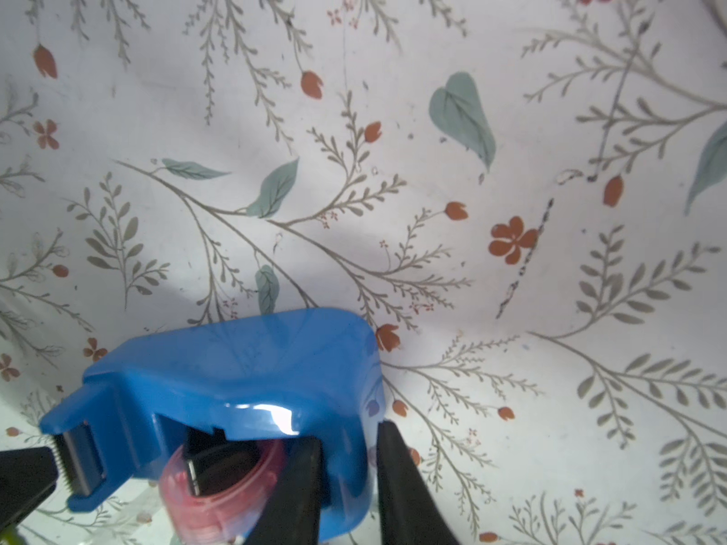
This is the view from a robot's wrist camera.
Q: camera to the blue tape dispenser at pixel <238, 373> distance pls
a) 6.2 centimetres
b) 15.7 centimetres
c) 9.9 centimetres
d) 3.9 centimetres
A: c)
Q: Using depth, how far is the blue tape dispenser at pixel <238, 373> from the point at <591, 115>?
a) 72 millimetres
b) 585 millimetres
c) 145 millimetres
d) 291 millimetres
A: c)
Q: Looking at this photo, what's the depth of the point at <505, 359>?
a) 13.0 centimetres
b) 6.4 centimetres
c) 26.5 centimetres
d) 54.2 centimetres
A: a)
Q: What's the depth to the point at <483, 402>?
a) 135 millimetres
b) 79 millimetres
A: a)
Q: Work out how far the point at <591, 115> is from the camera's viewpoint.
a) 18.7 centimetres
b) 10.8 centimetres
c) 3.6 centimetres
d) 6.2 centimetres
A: b)
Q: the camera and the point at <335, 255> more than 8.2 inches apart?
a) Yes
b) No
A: b)
